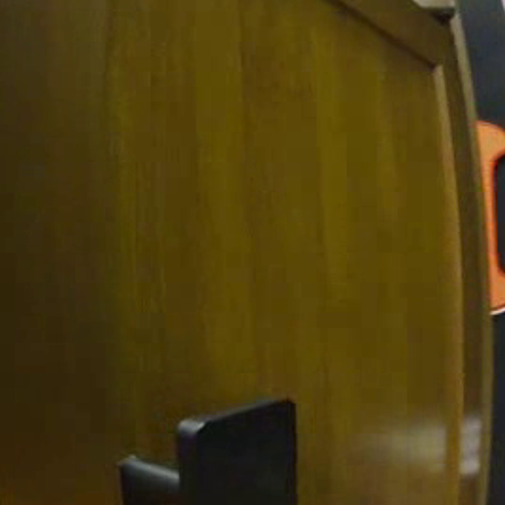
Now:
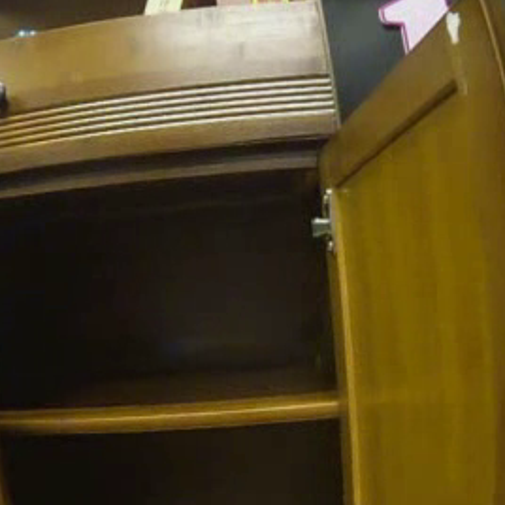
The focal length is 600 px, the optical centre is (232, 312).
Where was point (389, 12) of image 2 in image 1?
out of view
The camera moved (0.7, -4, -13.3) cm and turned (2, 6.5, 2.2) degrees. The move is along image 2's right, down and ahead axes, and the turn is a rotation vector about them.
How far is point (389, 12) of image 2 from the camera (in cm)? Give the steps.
In image 1: out of view, so can't triangulate
Estimated depth: about 95.1 cm
